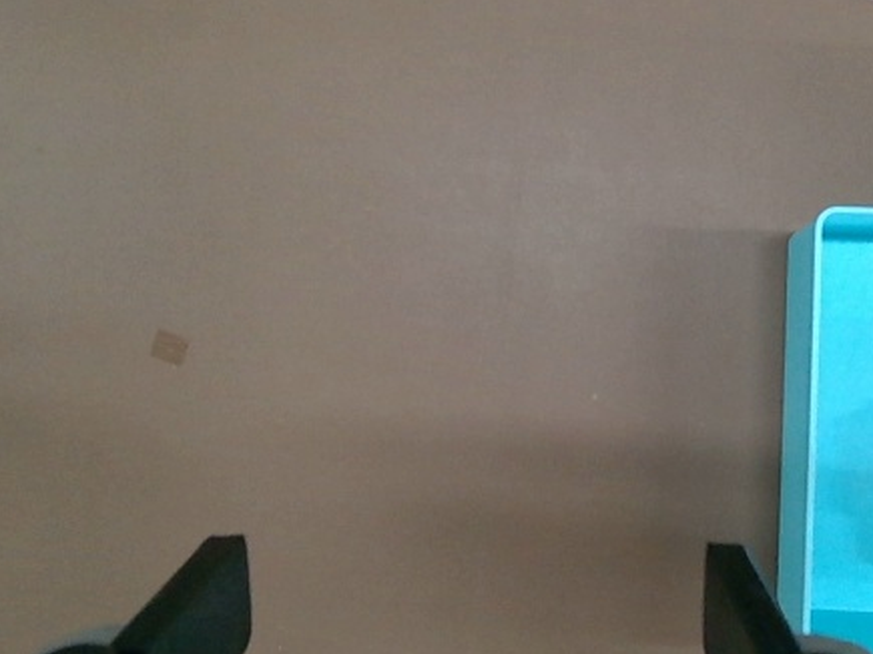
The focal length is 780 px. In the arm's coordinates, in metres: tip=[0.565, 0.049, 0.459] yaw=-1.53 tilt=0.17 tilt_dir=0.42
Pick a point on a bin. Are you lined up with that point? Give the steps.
Bin: at (803, 398)
Spot straight below the gripper: (553, 375)
Gap right in the image ~ 0.179 m
Gap up in the image ~ -0.012 m
Image right, in the arm's axes = (cos(yaw), sin(yaw)) = (cos(-1.53), sin(-1.53)) = (0.041, -0.999)
Image up, in the arm's axes = (-sin(yaw), cos(yaw)) = (0.999, 0.041)
Move = gap right * image right + gap up * image up = 0.179 * (0.041, -0.999) + (-0.012) * (0.999, 0.041) = (-0.005, -0.179) m
Target = tip + move = (0.565, 0.049) + (-0.005, -0.179) = (0.560, -0.130) m
Distance to move = sqrt((-0.005)**2 + (-0.179)**2) = 0.179 m
Lined up (within 0.02 m)? 0.179 >= 0.02, so no
